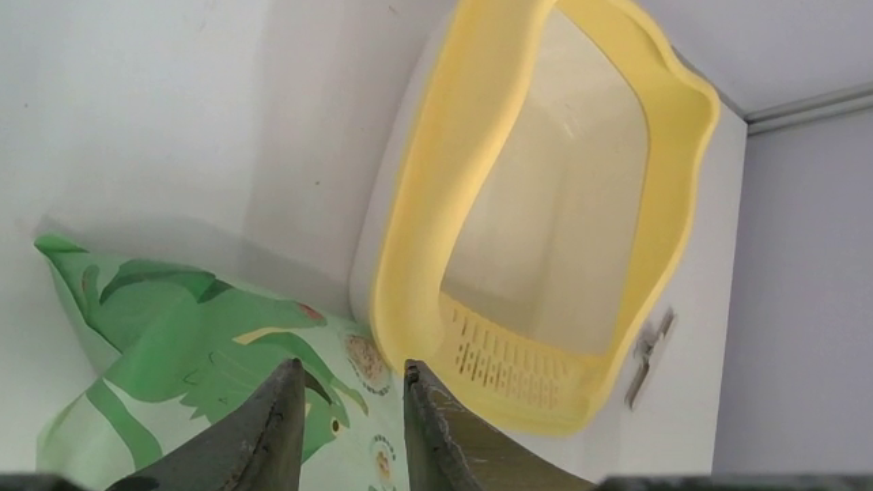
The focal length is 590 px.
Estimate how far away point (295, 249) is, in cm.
45.6
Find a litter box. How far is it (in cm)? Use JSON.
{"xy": [531, 219], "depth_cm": 60.5}
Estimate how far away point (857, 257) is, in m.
0.777
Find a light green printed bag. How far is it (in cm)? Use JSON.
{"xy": [185, 332], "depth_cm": 32.0}
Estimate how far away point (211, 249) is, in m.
0.418
